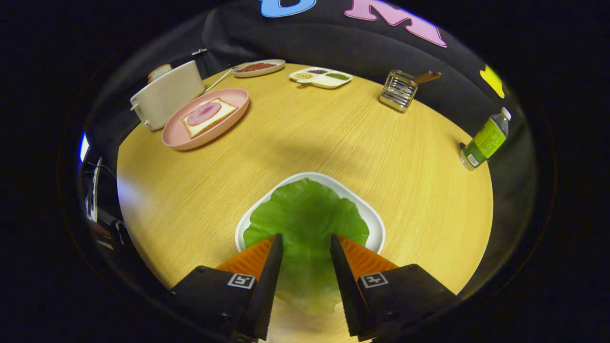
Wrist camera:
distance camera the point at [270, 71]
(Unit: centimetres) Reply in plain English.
It's roughly 39.6 cm from the lens.

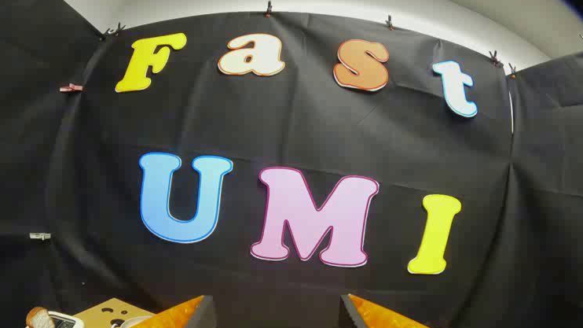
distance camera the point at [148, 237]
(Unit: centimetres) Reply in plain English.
It's roughly 73.8 cm from the lens.

